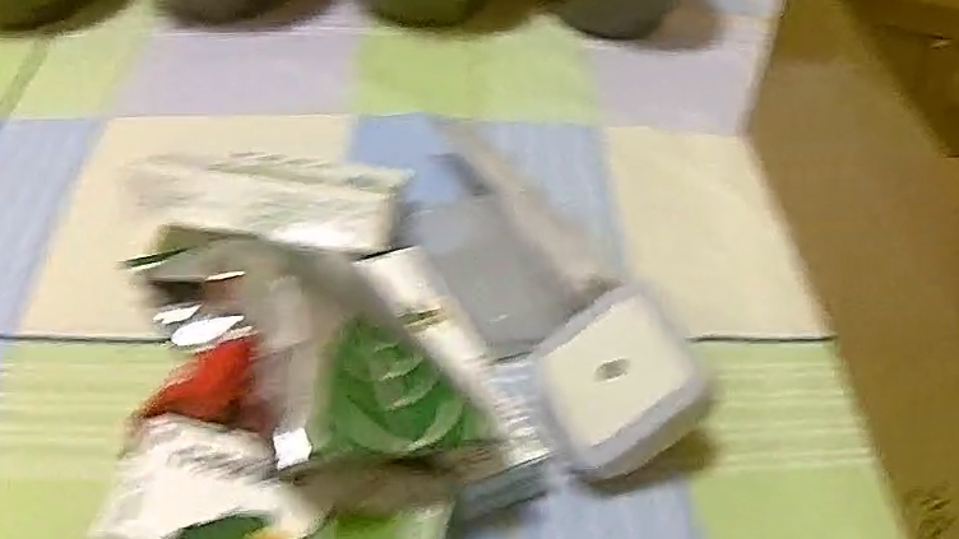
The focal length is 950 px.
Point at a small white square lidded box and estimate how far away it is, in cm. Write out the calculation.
Position in the image: (622, 390)
Opposite edges: (552, 431), (683, 337)
Span in the image = sqrt((683 - 552)**2 + (431 - 337)**2) = 161 px
Real span ~ 6.3 cm
Distance = focal length * real span / span in the image = 950 * 6.3 / 161 = 37.2 cm
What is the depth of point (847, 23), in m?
0.431
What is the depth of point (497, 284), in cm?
42.7
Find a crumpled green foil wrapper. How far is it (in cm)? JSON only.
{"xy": [393, 396], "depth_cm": 32.3}
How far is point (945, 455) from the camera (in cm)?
35.5
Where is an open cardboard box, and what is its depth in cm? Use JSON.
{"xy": [865, 218], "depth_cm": 42.0}
